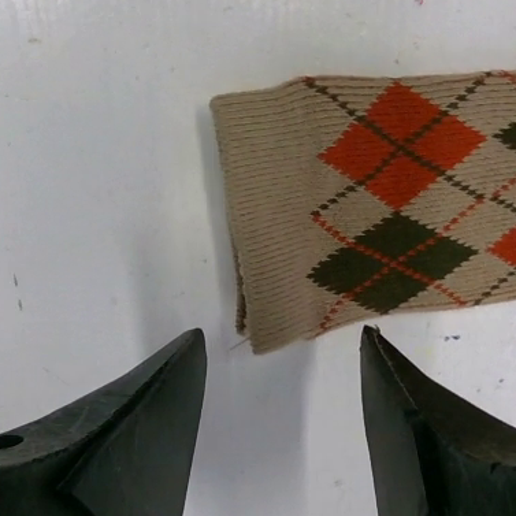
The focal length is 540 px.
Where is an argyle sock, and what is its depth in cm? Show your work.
Location: (445, 192)
Edges: (468, 76), (488, 301)
Span in pixels = sqrt((488 - 468)^2 + (301 - 76)^2) = 226 px
True span ≈ 7.6 cm
Distance = focal length * true span / span in pixels = 540 * 7.6 / 226 = 18.2 cm
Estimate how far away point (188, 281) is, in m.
0.17
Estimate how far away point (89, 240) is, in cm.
16.1
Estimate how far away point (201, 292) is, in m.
0.17
